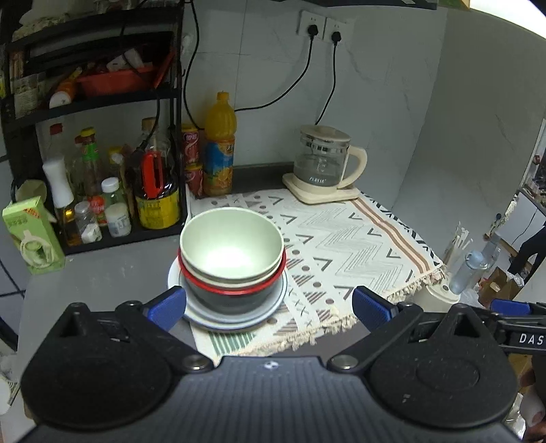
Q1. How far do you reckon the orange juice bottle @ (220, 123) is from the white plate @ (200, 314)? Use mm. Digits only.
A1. 433

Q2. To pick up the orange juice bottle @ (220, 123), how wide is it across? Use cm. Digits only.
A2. 6.7

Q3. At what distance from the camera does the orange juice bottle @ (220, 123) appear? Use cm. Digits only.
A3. 56.4

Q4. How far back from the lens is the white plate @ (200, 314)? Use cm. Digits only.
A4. 34.7

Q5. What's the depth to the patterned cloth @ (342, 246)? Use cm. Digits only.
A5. 57.9

